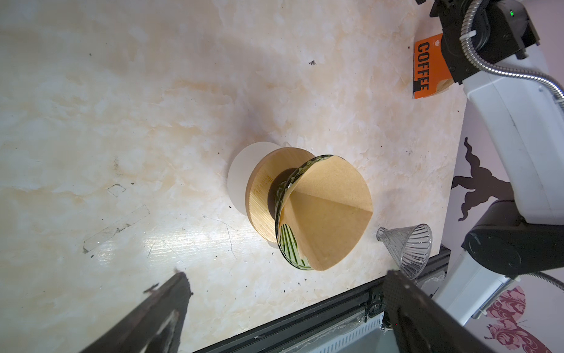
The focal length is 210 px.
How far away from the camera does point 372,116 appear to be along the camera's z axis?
0.405 metres

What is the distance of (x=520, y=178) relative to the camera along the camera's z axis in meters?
0.231

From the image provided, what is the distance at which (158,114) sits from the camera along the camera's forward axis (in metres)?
0.234

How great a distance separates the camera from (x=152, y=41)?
21.9cm

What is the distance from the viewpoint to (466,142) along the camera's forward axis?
652mm

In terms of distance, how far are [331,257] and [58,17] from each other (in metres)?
0.322

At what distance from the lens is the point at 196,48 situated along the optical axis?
9.45 inches

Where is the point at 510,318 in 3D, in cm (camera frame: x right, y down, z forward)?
(64.7, 37.4, 58.1)

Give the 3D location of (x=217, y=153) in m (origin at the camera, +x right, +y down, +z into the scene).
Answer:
(-0.086, -0.030, 0.273)

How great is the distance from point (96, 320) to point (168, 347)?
0.810ft

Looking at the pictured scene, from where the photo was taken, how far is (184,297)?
0.315 feet

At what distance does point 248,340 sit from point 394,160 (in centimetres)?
44.0

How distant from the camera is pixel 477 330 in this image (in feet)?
2.124

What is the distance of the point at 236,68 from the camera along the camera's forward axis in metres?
0.265

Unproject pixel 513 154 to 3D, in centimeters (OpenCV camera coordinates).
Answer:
(26.4, -2.4, 22.7)

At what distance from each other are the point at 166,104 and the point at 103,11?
92mm

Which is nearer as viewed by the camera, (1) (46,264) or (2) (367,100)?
(1) (46,264)

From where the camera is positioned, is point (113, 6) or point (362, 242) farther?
point (362, 242)

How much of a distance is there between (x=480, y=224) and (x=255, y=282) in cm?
33.4

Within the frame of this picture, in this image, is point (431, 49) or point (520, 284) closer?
point (431, 49)

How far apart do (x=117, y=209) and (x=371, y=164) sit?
0.424 metres

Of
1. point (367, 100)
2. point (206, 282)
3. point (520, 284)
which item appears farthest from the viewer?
point (520, 284)

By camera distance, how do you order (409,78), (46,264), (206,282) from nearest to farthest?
(46,264)
(206,282)
(409,78)
